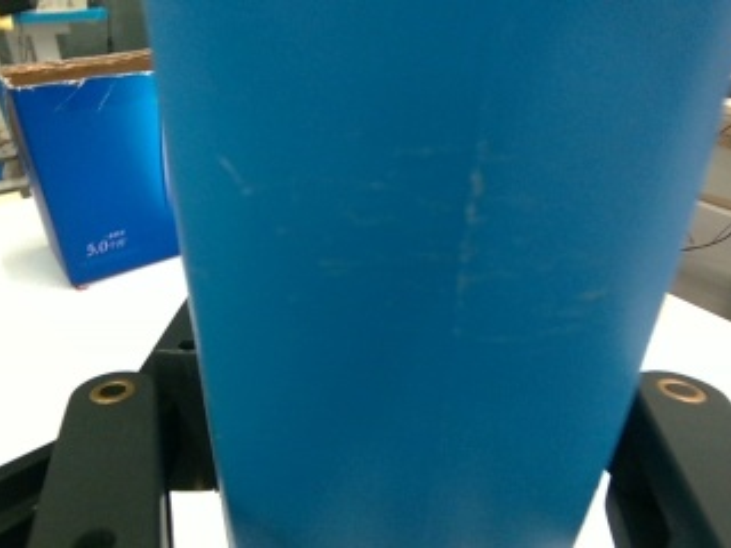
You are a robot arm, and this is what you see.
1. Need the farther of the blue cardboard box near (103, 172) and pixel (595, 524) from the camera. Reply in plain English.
Seen from the camera, of the blue cardboard box near (103, 172) and pixel (595, 524) the further one is the blue cardboard box near (103, 172).
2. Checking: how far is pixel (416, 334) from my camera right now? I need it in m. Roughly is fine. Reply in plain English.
Pixel (416, 334) sits 0.05m from the camera.
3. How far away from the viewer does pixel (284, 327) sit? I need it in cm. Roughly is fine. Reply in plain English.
From where the picture was taken, pixel (284, 327) is about 5cm away.
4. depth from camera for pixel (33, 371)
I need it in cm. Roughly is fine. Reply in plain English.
Along the camera's viewing axis, pixel (33, 371) is 32cm out.
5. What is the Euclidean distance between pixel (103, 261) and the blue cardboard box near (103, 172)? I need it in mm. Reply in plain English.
The straight-line distance between pixel (103, 261) and the blue cardboard box near (103, 172) is 79mm.
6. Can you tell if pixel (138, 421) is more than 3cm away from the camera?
Yes
